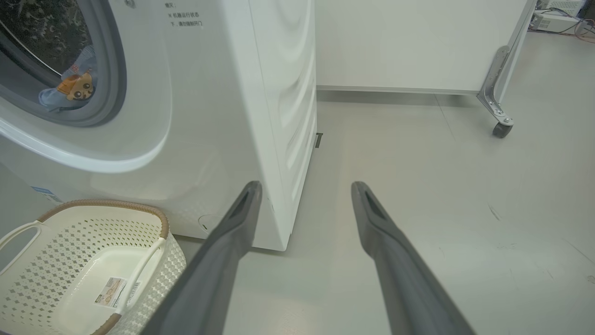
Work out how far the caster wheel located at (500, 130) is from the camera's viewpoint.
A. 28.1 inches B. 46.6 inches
A.
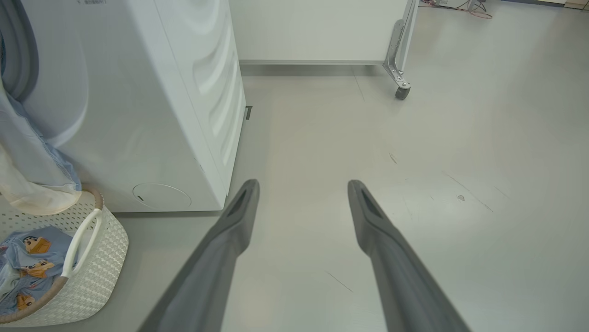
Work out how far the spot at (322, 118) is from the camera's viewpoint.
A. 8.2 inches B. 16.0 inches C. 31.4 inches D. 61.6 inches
C.
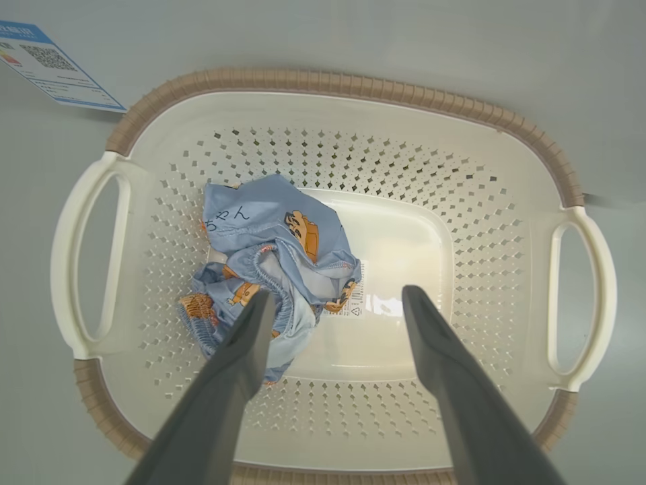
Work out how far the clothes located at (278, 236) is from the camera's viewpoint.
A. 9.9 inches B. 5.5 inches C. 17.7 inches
A.
